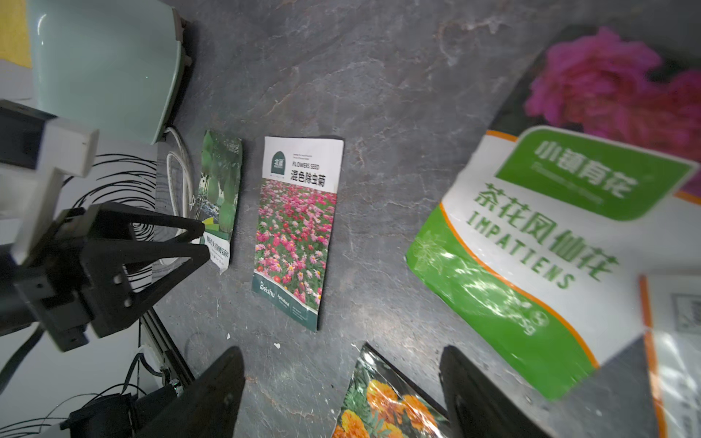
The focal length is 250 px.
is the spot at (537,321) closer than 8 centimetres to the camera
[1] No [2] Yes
1
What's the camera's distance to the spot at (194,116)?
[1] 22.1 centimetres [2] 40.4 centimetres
2
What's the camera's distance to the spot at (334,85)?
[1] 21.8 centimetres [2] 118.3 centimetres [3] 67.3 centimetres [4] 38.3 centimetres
1
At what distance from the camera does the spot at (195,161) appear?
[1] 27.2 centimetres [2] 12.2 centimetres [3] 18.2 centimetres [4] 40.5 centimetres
4
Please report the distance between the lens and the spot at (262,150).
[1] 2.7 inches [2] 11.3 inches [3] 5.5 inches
2
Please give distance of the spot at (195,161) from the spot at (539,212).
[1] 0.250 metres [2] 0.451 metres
2
